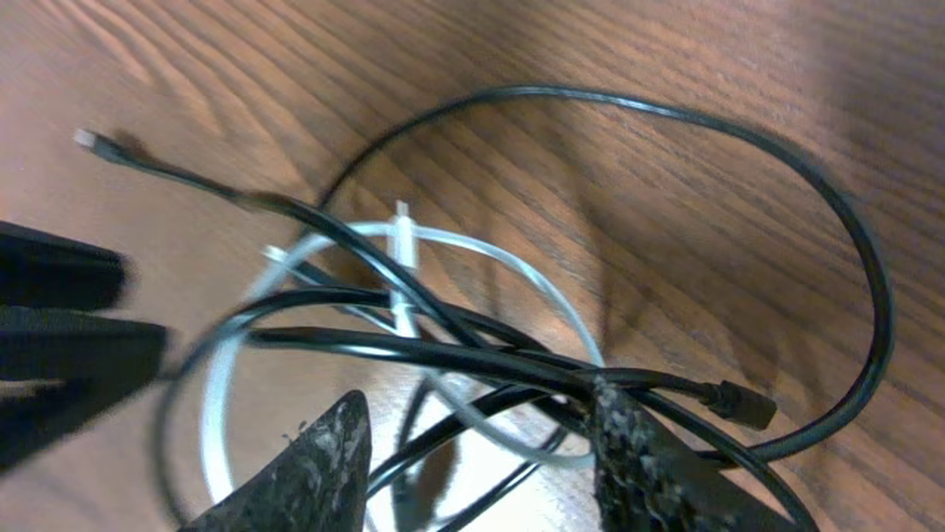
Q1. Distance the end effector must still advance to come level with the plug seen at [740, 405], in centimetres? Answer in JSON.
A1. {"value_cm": 5.1}

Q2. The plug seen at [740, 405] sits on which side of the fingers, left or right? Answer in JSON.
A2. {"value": "right"}

